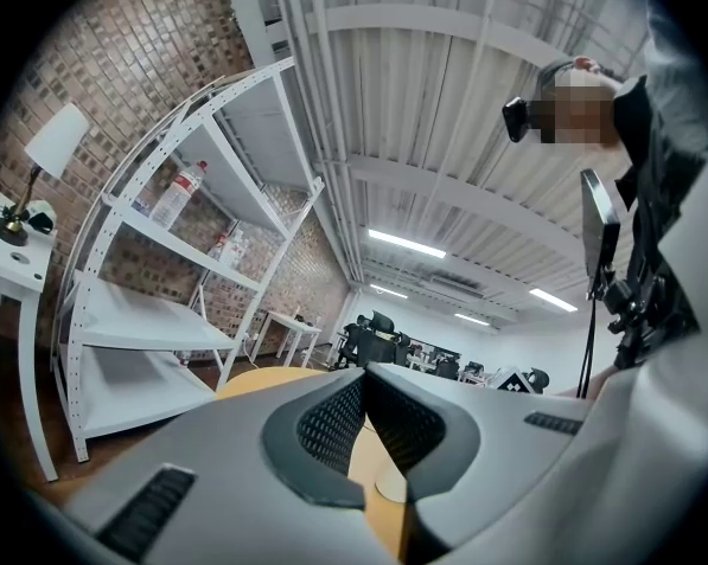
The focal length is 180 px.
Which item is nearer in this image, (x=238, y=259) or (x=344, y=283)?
(x=238, y=259)

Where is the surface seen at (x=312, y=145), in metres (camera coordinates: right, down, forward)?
(-0.496, -1.583, 1.746)

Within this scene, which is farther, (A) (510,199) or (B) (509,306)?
(B) (509,306)

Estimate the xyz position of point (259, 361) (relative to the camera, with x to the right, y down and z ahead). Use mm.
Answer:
(-1308, 1086, 2200)

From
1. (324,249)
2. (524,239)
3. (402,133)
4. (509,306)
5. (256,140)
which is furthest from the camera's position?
(509,306)

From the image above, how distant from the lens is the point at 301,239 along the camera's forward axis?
7.972ft

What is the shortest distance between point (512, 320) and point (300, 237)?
524.1 centimetres

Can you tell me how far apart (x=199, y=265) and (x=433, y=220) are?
287.5 centimetres

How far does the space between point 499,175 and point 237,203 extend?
2.40m

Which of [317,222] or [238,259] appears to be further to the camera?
[317,222]

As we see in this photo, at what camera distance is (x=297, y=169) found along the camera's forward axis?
107.7 centimetres

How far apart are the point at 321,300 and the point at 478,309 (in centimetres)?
383.9

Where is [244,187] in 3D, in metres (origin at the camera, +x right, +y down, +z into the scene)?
(-0.520, -0.446, 0.723)

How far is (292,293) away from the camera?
8.794 feet

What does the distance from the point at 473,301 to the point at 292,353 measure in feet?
13.09

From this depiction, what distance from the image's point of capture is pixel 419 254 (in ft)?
10.67

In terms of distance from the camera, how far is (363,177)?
1881 millimetres

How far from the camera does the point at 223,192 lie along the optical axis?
896mm

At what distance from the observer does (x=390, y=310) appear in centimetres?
470.0

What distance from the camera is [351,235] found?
3.25 m

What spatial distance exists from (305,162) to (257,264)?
1.21 meters

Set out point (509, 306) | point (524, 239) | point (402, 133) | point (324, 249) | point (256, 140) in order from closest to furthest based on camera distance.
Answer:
1. point (256, 140)
2. point (402, 133)
3. point (524, 239)
4. point (324, 249)
5. point (509, 306)

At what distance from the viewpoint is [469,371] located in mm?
3540
